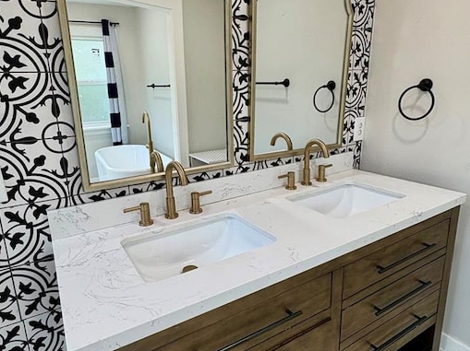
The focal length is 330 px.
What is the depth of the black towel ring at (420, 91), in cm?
161.7
